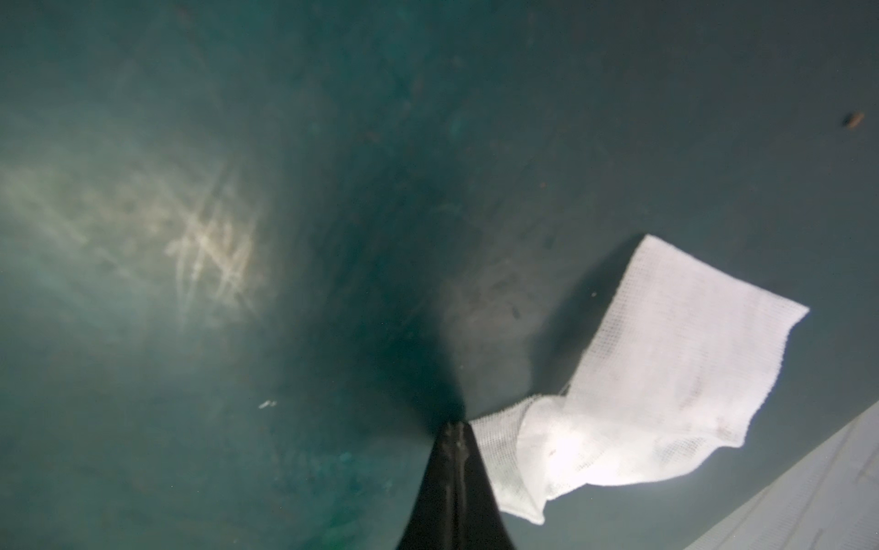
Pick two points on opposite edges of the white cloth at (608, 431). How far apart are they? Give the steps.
Physical size: about 10.5 cm
Edge pixels: (527, 519), (747, 283)
Apparent size = sqrt((747 - 527)^2 + (519 - 283)^2) = 323 px
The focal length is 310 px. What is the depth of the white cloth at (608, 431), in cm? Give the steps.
Distance from the camera = focal length * physical size / apparent size = 310 * 10.5 / 323 = 10.1 cm
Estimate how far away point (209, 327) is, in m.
0.062
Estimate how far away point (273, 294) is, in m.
0.062
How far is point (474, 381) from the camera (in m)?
0.089
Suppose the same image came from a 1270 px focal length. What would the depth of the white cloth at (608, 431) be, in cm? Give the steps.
Distance from the camera = focal length * physical size / apparent size = 1270 * 10.5 / 323 = 41.3 cm
